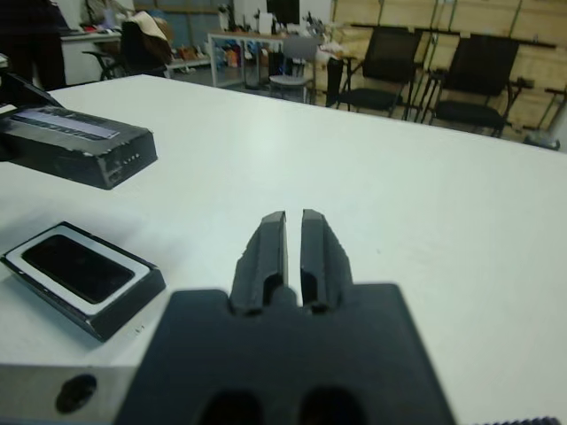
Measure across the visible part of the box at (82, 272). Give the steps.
Actual span ≈ 5.2 cm
Edges: (56, 308), (105, 242)
Span in pixels = √((105 − 56)² + (308 − 242)²) = 82 px
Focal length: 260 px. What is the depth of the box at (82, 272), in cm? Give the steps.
Depth = focal length × actual span ÷ span in pixels = 260 × 5.2 ÷ 82 = 16.5 cm
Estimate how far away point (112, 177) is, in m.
0.168
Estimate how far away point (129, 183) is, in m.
0.305
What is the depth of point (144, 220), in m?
0.251
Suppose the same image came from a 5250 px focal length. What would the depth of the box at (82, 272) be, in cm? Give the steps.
Depth = focal length × actual span ÷ span in pixels = 5250 × 5.2 ÷ 82 = 332.9 cm
